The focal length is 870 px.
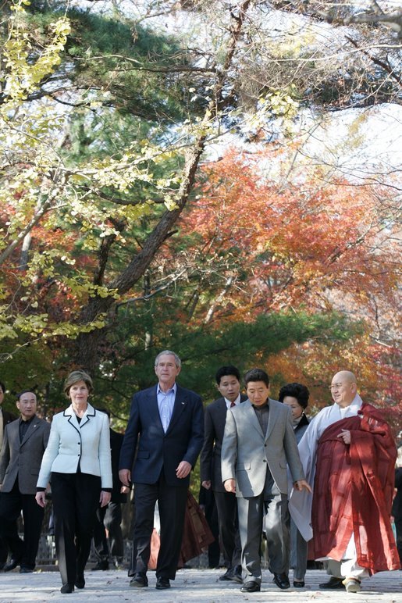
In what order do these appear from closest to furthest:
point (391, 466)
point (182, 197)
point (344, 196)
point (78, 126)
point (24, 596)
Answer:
point (24, 596) < point (391, 466) < point (182, 197) < point (78, 126) < point (344, 196)

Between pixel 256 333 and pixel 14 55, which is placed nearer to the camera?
pixel 14 55

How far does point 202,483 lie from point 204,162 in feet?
41.6

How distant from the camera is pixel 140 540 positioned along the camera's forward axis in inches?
267

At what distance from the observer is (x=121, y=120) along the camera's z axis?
15484mm

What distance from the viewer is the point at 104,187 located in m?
15.8

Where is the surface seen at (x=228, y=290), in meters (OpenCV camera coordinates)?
(0.60, -0.23, 19.05)

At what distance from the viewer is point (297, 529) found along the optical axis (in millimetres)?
7676

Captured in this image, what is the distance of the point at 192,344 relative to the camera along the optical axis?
17.2m

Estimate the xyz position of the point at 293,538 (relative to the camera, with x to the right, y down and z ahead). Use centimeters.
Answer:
(82, 209, 768)

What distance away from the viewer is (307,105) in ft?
41.1

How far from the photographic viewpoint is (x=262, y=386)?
7008 millimetres

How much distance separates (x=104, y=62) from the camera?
12820mm

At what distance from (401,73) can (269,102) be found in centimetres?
168

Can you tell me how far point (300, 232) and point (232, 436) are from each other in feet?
44.1

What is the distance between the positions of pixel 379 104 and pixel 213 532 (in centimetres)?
589

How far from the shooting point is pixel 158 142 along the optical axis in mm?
14953

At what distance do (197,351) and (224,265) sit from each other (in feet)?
6.02

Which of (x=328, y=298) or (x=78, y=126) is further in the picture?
(x=328, y=298)

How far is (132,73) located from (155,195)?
338cm

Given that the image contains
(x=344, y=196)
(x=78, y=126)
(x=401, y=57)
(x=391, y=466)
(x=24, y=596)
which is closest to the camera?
(x=24, y=596)

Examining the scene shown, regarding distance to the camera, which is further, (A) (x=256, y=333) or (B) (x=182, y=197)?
(A) (x=256, y=333)

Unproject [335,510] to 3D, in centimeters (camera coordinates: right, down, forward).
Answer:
(109, 169, 705)
